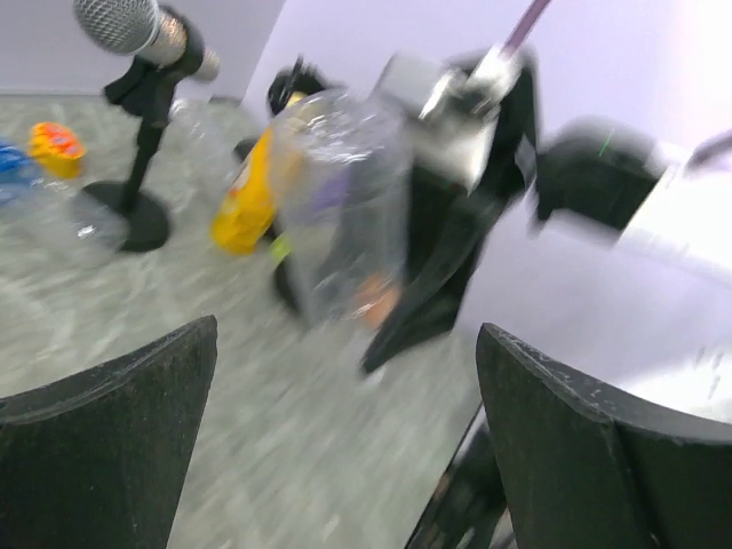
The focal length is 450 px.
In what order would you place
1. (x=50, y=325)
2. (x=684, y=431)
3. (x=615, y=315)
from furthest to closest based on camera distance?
(x=615, y=315)
(x=50, y=325)
(x=684, y=431)

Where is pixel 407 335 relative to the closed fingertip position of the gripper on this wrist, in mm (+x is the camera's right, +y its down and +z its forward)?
(33, 19, 134)

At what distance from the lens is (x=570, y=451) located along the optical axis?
3.16 inches

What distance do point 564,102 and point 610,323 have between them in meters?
0.339

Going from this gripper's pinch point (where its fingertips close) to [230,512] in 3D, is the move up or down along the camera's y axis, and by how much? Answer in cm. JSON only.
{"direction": "down", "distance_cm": 18.8}

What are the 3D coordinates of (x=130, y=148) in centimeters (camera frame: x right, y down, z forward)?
(-32.8, -18.2, 62.4)

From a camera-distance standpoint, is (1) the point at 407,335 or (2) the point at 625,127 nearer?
(1) the point at 407,335

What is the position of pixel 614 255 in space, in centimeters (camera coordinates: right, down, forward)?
(36.8, -3.2, 65.4)

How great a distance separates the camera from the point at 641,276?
64.5cm

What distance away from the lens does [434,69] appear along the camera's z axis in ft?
0.750

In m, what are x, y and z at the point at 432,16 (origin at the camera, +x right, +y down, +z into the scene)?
(0.103, -0.392, 0.668)

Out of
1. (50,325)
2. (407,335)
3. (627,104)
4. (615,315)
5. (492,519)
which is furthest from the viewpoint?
(615,315)

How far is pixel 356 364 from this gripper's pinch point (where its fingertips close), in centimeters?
44.5

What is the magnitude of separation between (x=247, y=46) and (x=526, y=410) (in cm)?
87.0

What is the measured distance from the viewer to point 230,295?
54.7 cm

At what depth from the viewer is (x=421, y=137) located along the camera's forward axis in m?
0.261

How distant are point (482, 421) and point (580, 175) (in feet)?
1.430

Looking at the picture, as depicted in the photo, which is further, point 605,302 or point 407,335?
point 605,302

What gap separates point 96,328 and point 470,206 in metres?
0.377

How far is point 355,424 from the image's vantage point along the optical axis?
51.9 cm

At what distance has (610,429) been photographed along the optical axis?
68 millimetres

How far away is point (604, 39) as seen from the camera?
0.574 m

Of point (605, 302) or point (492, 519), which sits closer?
point (492, 519)

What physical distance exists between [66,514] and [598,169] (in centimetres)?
32.5

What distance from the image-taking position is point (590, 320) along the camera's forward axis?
703 mm

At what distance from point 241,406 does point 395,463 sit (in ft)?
0.622

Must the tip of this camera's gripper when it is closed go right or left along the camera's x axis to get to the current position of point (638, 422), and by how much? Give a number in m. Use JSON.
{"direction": "right", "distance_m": 0.049}
